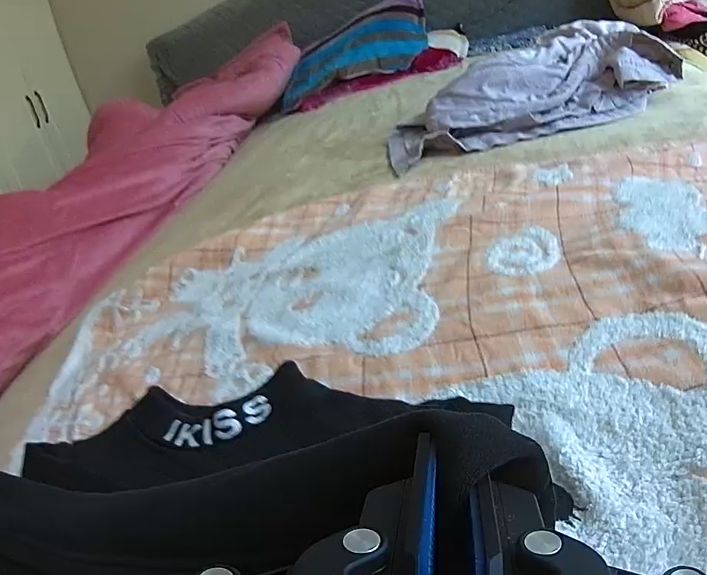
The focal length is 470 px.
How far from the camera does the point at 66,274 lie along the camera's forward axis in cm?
75.8

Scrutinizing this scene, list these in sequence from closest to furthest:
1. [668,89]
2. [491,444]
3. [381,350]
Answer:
[491,444], [381,350], [668,89]

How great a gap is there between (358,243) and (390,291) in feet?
0.34

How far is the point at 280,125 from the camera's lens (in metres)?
1.52

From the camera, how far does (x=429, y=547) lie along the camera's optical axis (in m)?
0.07

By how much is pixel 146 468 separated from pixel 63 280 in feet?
2.03

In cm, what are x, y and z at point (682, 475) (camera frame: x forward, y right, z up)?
(16.0, 14.6, -8.4)

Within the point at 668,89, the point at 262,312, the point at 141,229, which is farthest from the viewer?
the point at 141,229

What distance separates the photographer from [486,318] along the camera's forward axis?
1.027ft

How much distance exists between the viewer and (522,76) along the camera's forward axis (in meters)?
0.65

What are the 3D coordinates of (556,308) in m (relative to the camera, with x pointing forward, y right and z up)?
(0.294, 0.135, -0.013)

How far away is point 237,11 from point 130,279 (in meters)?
1.67

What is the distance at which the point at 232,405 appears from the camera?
0.31 metres

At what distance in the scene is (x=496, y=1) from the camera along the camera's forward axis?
1.53 meters

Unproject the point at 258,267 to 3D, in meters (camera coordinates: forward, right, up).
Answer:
(0.527, -0.108, 0.024)

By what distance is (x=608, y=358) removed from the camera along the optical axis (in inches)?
9.40

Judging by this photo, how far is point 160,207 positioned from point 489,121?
28.97 inches

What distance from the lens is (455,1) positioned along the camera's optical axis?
5.184 ft

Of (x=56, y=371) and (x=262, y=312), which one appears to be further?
(x=56, y=371)

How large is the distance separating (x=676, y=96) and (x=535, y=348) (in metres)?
0.63

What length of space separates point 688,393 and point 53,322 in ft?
2.92

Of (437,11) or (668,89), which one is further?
(437,11)

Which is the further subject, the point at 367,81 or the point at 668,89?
the point at 367,81
